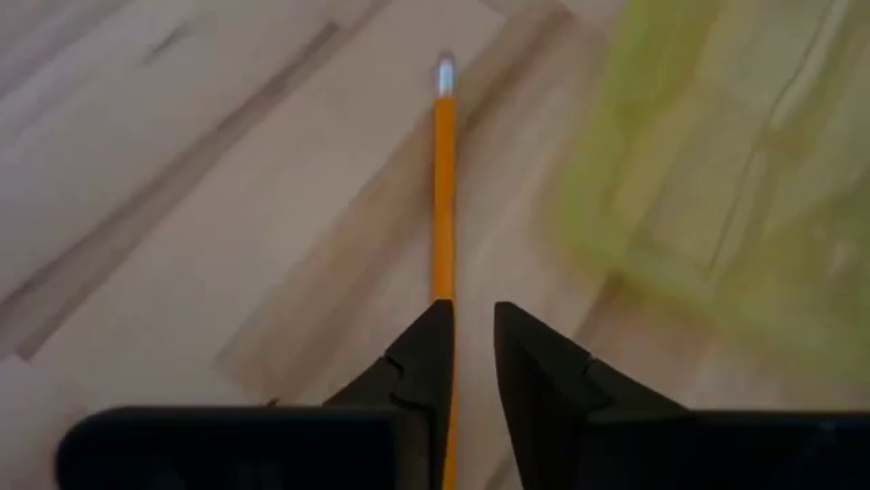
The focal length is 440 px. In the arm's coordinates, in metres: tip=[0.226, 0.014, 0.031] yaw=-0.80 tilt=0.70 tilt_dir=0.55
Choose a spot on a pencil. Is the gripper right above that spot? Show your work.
Pencil: at (445, 192)
Where the gripper would land: (445, 346)
Offset right in the picture ≈ -0.001 m
Offset up in the picture ≈ 0.054 m
Picture right, in the arm's axes = (cos(yaw), sin(yaw)) = (cos(-0.80), sin(-0.80)) = (0.697, -0.717)
Picture up, in the arm's axes = (-sin(yaw), cos(yaw)) = (0.717, 0.697)
Move = offset right · picture right + offset up · picture up = -0.001 · (0.697, -0.717) + 0.054 · (0.717, 0.697) = (0.038, 0.038) m
New position = tip + move = (0.226, 0.014) + (0.038, 0.038) = (0.264, 0.052) m
Distance to move = √(0.038² + 0.038²) = 0.054 m
Lined up (within 0.02 m)? 0.054 ≥ 0.02, so no
